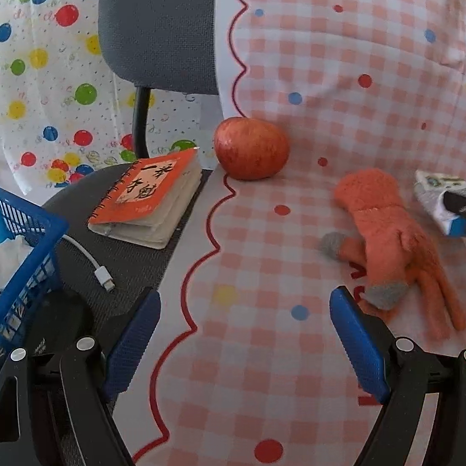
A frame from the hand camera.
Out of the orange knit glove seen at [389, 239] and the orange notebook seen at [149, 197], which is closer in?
the orange knit glove
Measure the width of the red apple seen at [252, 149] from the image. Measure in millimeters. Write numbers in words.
eighty-one millimetres
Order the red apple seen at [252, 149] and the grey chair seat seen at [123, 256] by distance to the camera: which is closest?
the grey chair seat
